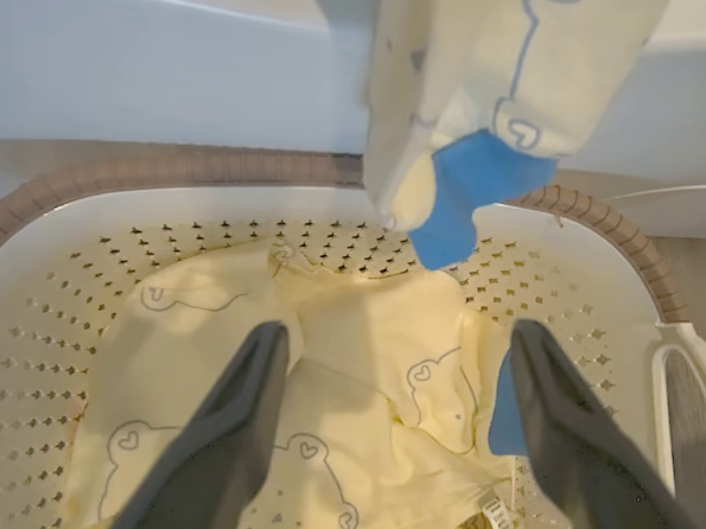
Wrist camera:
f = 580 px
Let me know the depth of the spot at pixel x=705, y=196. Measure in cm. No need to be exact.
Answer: 30 centimetres
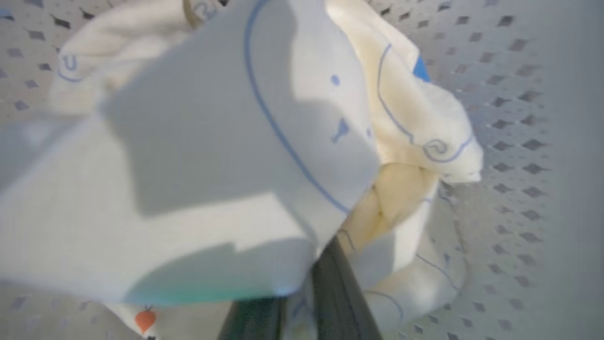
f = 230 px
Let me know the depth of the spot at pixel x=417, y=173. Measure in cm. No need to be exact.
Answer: 12 centimetres
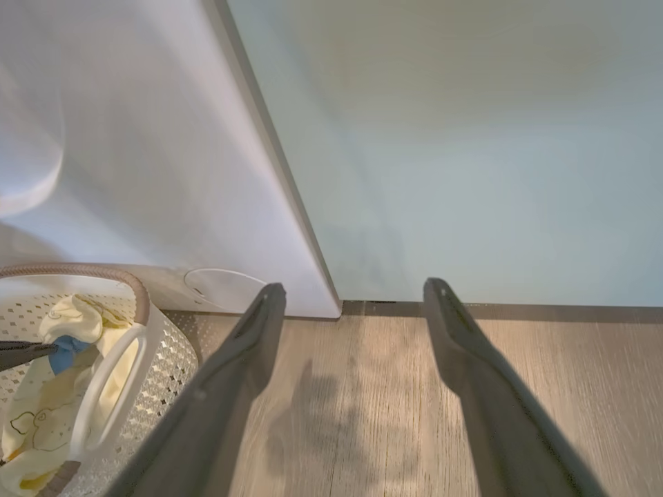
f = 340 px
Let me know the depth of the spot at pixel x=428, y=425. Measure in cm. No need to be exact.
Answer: 35 centimetres
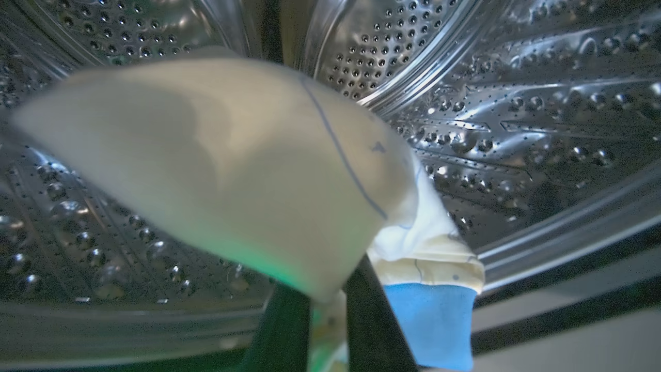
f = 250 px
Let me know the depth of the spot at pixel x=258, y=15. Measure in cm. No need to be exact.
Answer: 25 centimetres
